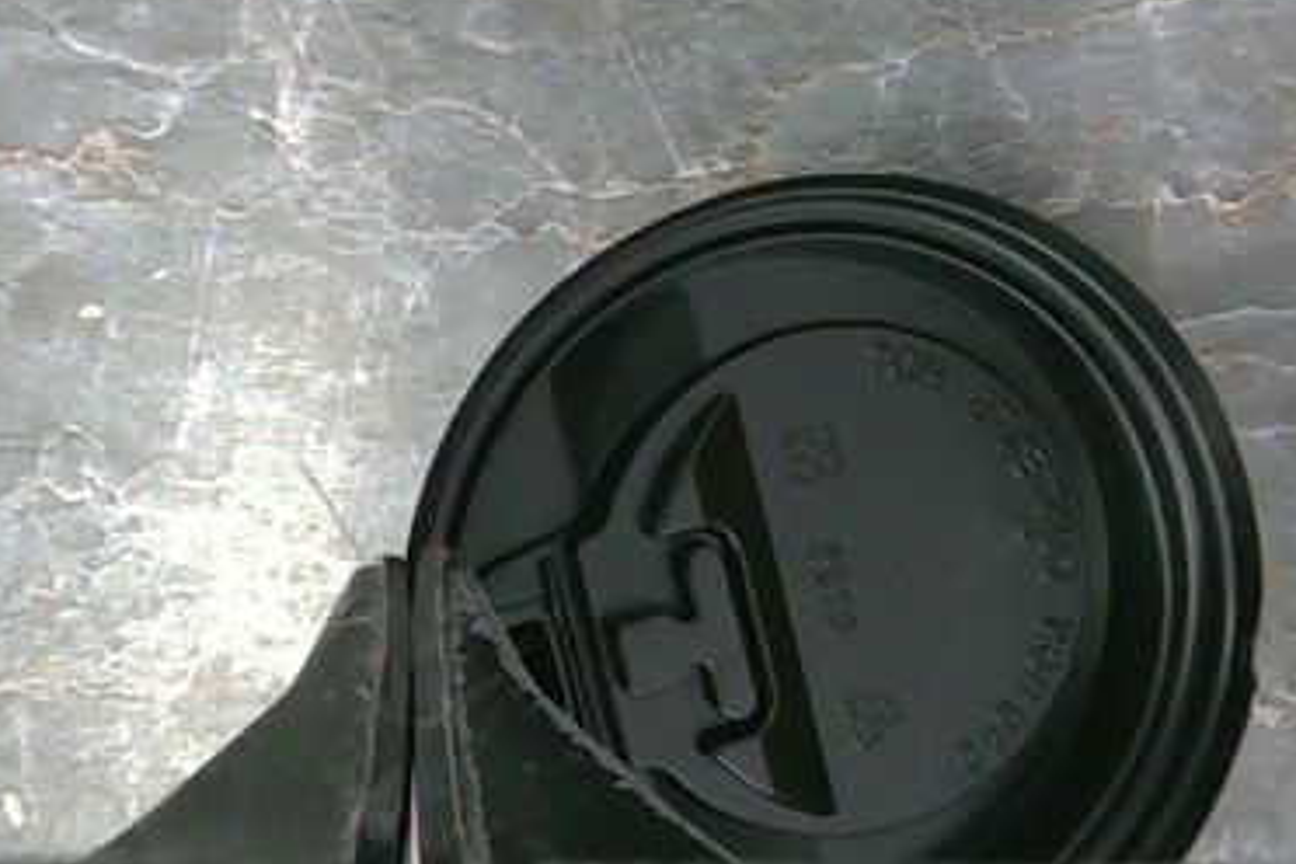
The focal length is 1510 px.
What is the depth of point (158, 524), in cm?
21.3
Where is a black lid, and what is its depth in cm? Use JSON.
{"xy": [834, 499], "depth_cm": 16.7}
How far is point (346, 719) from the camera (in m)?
0.102
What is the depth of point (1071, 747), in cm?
16.4
